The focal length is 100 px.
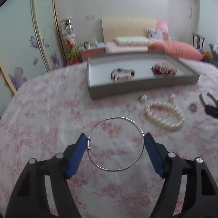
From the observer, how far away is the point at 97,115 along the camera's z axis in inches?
7.44

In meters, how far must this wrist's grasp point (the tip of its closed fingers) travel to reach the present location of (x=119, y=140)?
0.025

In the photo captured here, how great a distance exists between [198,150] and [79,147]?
181mm

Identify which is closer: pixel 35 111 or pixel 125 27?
pixel 35 111

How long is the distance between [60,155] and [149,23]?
8.146ft

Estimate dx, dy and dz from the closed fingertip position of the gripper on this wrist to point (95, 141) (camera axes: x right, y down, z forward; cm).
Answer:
(-3.0, 1.5, 2.4)

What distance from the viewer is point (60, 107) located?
21.5cm

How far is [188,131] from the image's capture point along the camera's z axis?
140 mm

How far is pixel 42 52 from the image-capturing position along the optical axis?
104.4cm

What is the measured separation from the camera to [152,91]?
21.8 centimetres

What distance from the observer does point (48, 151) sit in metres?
0.145

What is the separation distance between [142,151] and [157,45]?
140.6 centimetres

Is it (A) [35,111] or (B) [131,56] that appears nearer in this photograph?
(A) [35,111]

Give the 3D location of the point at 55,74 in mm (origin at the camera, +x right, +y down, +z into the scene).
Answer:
(-216, -136, 354)

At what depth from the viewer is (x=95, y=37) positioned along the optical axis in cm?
172.3

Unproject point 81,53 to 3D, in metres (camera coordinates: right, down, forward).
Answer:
(-0.514, -0.999, 1.643)

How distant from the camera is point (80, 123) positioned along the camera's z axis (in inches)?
7.09

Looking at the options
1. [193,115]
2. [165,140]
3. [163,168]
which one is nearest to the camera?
[163,168]

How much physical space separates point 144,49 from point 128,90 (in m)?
1.541

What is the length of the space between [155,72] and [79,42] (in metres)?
2.074

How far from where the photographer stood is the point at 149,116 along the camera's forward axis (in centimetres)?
17.4

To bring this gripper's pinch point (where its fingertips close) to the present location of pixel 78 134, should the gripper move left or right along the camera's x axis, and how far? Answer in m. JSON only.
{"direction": "left", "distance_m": 0.061}

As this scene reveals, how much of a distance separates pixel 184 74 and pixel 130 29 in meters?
2.005

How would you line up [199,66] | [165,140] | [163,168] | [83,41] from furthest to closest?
[83,41] → [199,66] → [165,140] → [163,168]

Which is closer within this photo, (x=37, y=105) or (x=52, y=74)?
(x=37, y=105)

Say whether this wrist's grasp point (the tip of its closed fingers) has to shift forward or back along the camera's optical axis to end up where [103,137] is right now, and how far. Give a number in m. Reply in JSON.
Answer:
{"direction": "forward", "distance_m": 0.027}

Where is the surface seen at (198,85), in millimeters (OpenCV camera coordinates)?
(280, -75, 225)
